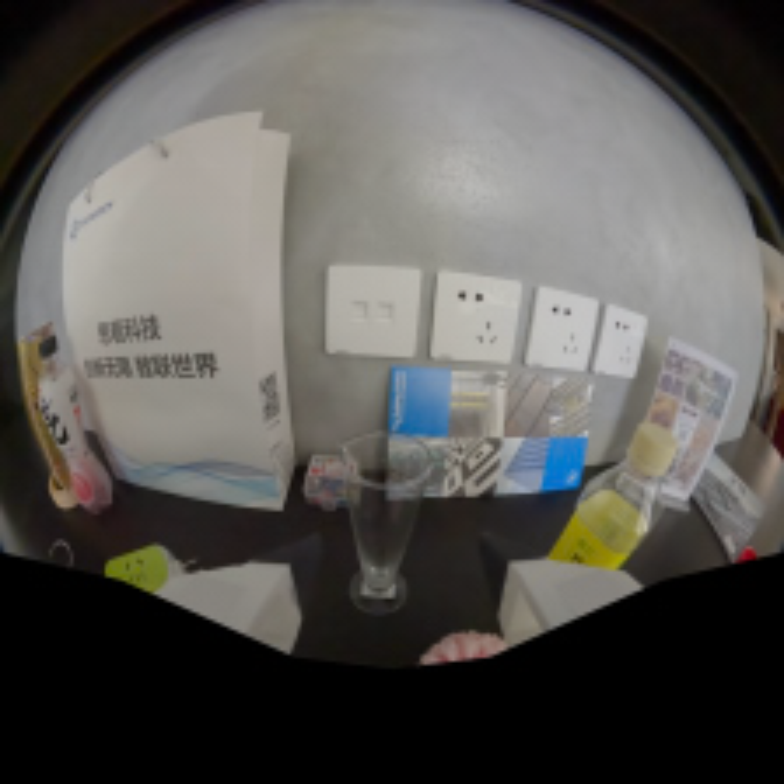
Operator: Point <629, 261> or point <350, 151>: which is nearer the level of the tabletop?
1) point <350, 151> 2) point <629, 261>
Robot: 2
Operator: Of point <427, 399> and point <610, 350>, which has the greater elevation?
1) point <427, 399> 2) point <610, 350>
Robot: 2
